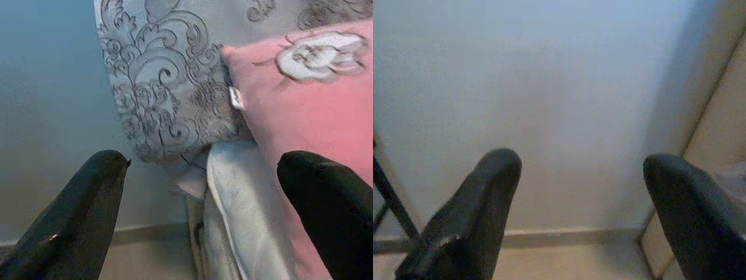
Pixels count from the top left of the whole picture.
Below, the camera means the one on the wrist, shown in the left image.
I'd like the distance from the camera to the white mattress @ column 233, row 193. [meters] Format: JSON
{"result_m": 0.370}

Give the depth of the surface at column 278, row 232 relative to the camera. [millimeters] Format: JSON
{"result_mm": 286}

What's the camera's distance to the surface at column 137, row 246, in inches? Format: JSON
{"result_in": 34.8}

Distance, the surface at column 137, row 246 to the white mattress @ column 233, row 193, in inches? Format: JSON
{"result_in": 25.9}

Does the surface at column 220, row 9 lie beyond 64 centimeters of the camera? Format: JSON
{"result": false}

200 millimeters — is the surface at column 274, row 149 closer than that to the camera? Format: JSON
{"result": false}

